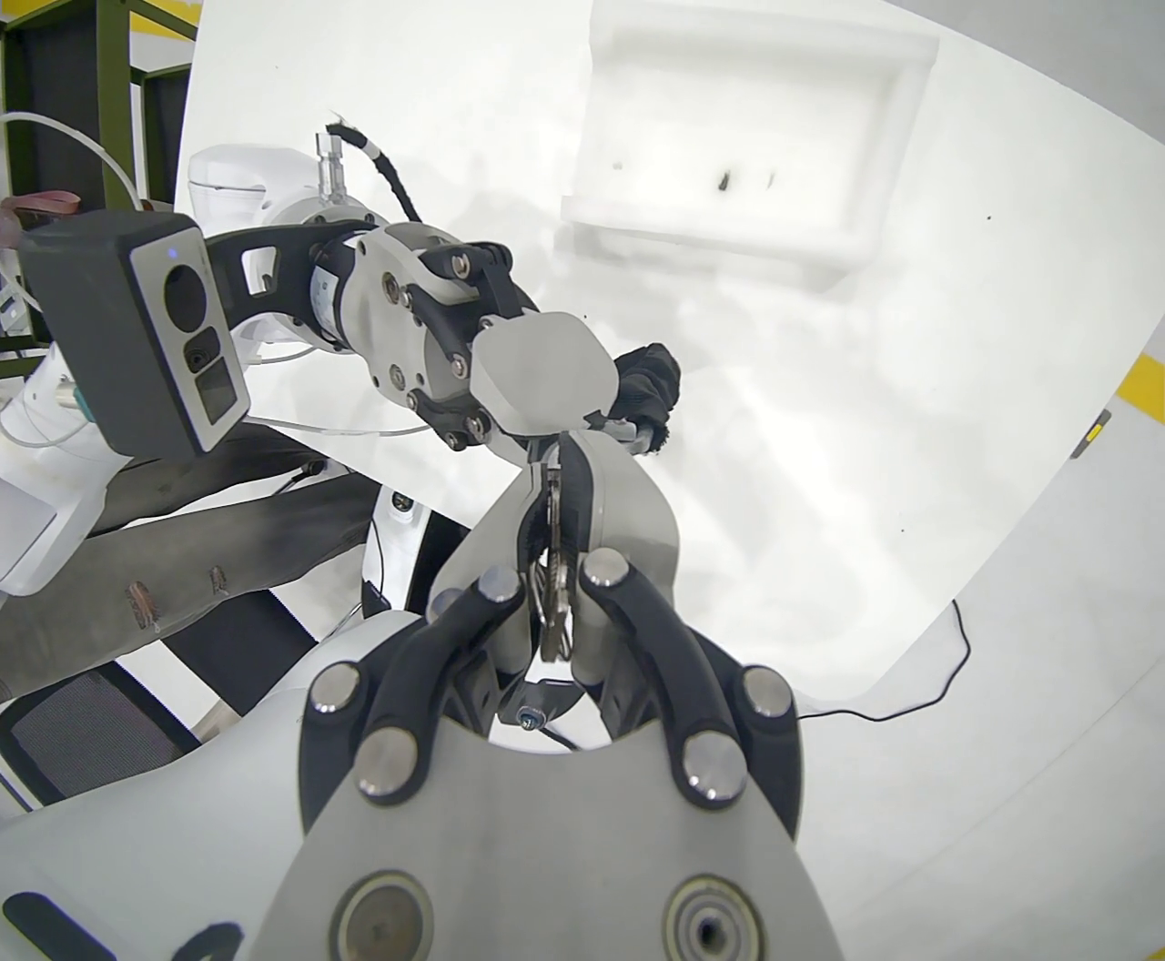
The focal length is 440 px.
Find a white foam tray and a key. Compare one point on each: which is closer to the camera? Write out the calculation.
White foam tray: at (747, 155), depth: about 34.2 cm
Key: at (552, 535), depth: about 11.6 cm
Depths: 11.6 < 34.2
Closer to the camera: key
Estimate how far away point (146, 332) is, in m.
0.11
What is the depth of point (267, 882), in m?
0.27
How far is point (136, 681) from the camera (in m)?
1.06
